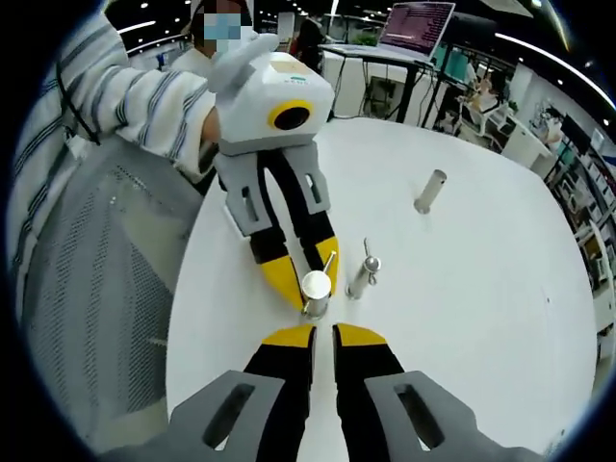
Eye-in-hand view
Prompt: What is the depth value of the surface at 324,329, in centimeters? Reply in plain English.
Response: The distance between the lens and the surface at 324,329 is 17.1 centimeters.

Prompt: Say which is nearer to the lens: the surface at 397,79 or the surface at 481,295. Reply in plain English.
Response: For the surface at 397,79 versus the surface at 481,295, closer to the camera is the surface at 481,295.

Prompt: Which of these two is further from the camera: the surface at 252,108, the surface at 412,356? Reply in plain English.
Response: Seen from the camera, of the surface at 252,108 and the surface at 412,356 the further one is the surface at 412,356.

Prompt: Now find how far the surface at 324,329 is from the surface at 252,108. I need it in centimeters. Reply in plain English.
Response: The real-world distance between the surface at 252,108 and the surface at 324,329 is approximately 17.9 centimeters.

Prompt: Distance from camera to the surface at 405,102 minus distance to the surface at 422,266: what is it, in centimeters? Reply in plain English.
Response: The depth gap between the surface at 422,266 and the farther surface at 405,102 is 40.5 centimeters.

Prompt: Measure the surface at 412,356 to the surface at 397,79, straight line. I need it in centimeters. Reply in plain English.
Response: The distance from the surface at 412,356 to the surface at 397,79 is 200.7 centimeters.

